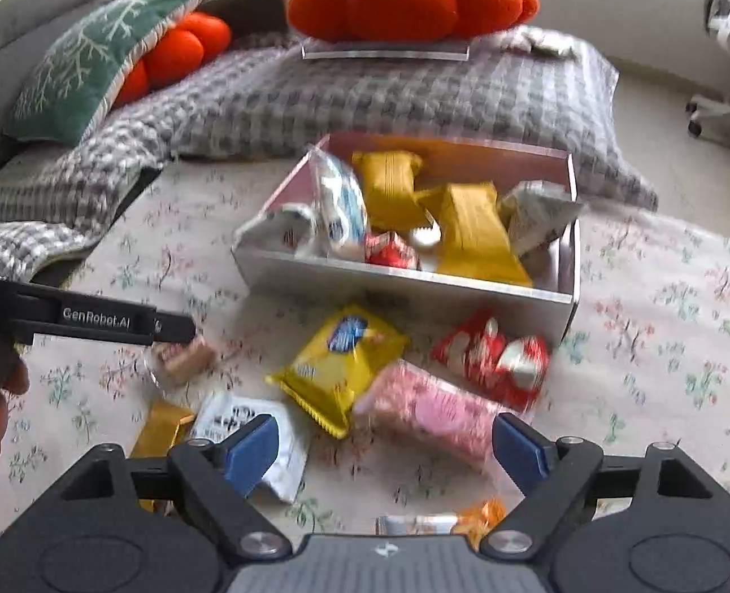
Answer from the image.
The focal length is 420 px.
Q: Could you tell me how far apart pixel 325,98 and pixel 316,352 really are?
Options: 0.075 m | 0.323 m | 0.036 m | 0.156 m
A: 0.323 m
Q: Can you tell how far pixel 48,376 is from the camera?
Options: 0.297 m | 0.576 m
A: 0.297 m
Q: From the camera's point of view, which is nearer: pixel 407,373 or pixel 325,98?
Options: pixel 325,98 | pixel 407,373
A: pixel 407,373
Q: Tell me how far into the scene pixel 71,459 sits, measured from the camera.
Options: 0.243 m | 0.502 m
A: 0.243 m
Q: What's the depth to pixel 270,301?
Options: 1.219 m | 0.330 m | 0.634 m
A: 0.330 m
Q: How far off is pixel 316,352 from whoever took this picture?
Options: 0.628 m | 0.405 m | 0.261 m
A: 0.261 m
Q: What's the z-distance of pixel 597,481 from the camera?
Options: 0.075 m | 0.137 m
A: 0.075 m
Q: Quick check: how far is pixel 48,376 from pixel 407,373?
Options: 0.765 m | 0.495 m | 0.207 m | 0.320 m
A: 0.320 m
